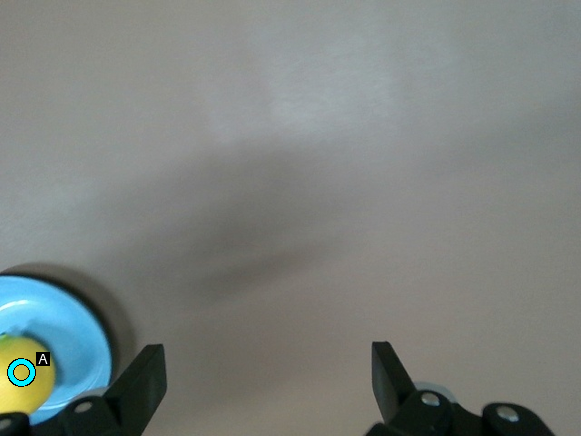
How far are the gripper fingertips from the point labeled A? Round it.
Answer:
roughly 14 inches
